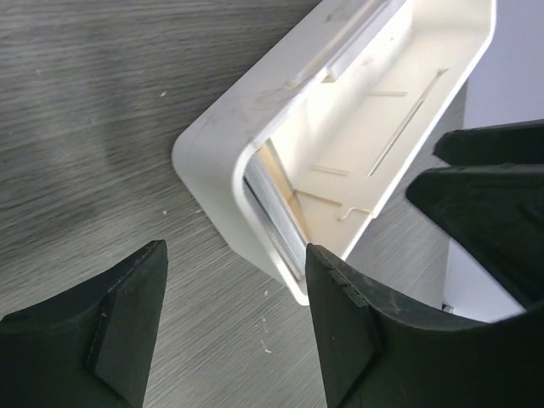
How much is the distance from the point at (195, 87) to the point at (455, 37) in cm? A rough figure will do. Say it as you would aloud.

Twenty-three centimetres

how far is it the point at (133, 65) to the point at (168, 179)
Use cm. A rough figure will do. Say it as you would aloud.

Six centimetres

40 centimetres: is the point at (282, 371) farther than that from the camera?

No

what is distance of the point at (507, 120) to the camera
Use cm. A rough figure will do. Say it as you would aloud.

Forty-nine centimetres

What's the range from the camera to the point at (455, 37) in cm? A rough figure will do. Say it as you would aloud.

Thirty centimetres

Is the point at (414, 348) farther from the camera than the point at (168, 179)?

No

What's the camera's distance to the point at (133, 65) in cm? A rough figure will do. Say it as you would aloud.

Sixteen centimetres

